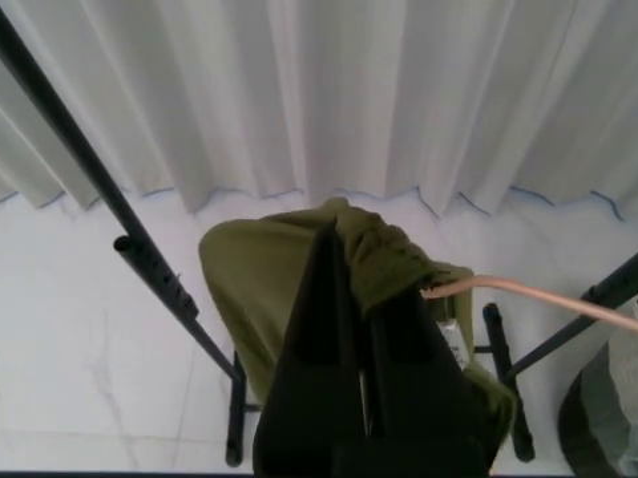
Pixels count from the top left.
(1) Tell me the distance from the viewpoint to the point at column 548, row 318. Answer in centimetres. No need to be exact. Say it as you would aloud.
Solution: One hundred twenty-five centimetres
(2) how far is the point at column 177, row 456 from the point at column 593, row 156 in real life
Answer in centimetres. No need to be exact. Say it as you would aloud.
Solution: One hundred thirty-nine centimetres
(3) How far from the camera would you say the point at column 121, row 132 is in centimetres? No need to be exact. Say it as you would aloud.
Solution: One hundred twenty-five centimetres
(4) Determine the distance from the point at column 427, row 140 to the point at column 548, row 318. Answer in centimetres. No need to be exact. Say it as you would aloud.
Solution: Sixty-two centimetres
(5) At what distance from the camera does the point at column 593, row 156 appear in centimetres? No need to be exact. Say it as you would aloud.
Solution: One hundred twenty-two centimetres
